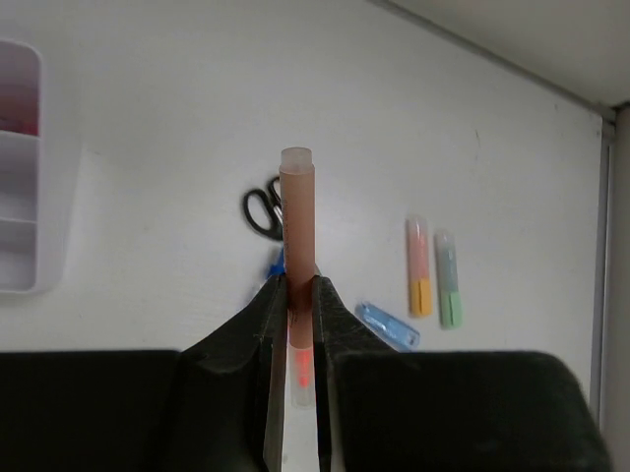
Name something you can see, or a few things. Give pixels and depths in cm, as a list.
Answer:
- thin red-pink pen (297, 226): 12.5 cm

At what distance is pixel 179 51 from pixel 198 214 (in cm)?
16.7

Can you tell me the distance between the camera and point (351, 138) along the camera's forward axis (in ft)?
1.480

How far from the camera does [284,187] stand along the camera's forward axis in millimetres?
118

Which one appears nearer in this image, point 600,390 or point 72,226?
point 72,226

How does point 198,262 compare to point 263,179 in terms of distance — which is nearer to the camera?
point 198,262

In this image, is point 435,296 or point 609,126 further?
point 609,126

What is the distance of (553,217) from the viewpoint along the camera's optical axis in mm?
572

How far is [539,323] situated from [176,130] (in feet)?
1.753

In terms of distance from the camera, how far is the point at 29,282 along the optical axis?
1.044ft

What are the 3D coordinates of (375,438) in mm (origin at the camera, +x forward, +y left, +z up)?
(30, -5, -15)

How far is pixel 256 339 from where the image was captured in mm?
85

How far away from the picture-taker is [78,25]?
35.2 cm

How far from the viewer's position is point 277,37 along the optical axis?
1.400ft

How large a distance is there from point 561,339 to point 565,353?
22 mm

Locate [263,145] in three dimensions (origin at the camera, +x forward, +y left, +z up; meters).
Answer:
(0.409, 0.058, 0.103)

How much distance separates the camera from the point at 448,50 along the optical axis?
20.57 inches

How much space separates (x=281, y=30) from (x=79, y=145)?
0.802 feet
